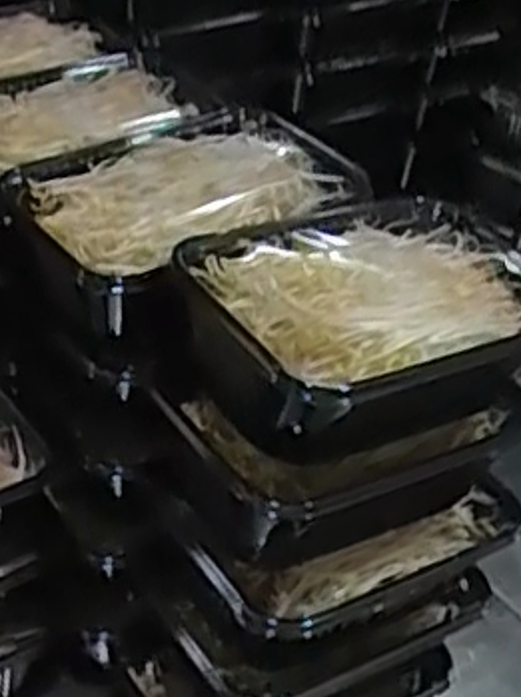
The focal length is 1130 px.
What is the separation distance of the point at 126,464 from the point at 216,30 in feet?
1.845

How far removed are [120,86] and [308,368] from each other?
30.8 centimetres

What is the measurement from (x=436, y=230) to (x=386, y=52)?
632mm

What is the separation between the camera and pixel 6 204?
59.4 cm

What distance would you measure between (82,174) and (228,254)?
119 millimetres

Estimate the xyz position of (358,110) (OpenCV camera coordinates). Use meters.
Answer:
(0.102, -0.251, 1.200)

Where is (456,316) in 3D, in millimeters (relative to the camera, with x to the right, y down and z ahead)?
(89, -15, 520)

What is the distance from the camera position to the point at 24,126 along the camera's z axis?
2.188 feet

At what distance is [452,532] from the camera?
611mm

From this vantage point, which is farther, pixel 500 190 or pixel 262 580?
pixel 500 190

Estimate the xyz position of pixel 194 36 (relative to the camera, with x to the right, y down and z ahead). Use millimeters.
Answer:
(-61, -286, 1035)

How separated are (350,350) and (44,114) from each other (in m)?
0.285

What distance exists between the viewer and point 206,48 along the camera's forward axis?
1.051 meters

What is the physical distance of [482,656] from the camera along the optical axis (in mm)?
766

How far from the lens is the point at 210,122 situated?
25.99 inches

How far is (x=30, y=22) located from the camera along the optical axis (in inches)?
31.21

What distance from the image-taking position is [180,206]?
583 mm

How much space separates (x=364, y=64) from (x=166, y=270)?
2.298 ft

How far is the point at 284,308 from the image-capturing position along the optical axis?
51.3 cm

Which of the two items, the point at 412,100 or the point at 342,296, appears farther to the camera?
the point at 412,100

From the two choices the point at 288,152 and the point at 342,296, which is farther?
the point at 288,152

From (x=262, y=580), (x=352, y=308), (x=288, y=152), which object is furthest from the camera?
(x=288, y=152)

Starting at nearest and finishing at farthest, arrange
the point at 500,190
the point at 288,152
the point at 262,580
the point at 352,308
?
the point at 352,308, the point at 262,580, the point at 288,152, the point at 500,190
